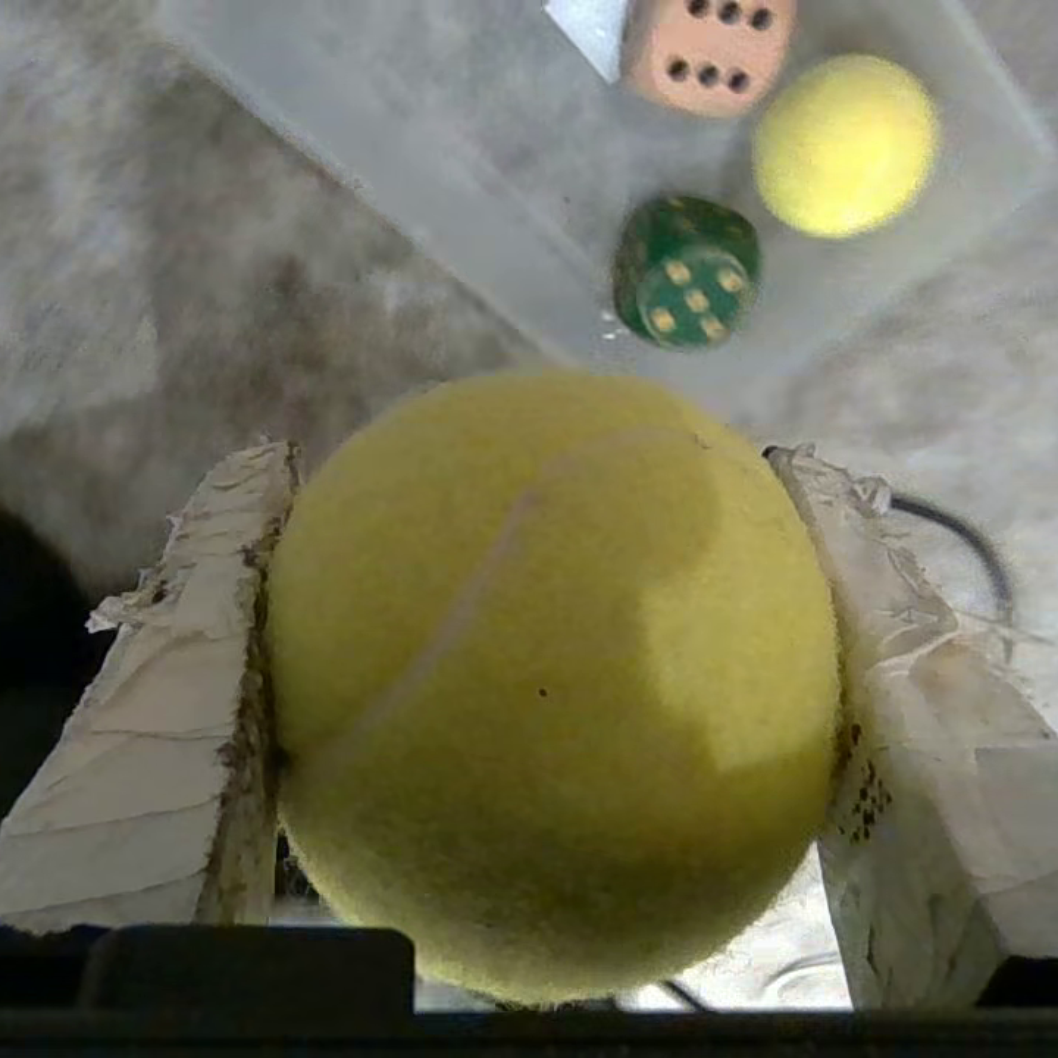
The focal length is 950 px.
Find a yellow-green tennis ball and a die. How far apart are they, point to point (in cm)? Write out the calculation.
Yellow-green tennis ball: at (850, 122), depth ~ 35.2 cm
Die: at (706, 46), depth ~ 33.6 cm
Difference in the image plane ~ 6.2 cm
Depth difference = 35.2 - 33.6 = 1.6 cm
Distance = sqrt(difference in the image plane**2 + depth difference**2) = sqrt(6.2**2 + 1.6**2) = 6.4 cm
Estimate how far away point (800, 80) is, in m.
0.364
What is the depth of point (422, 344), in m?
0.473
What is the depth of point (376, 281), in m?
0.451
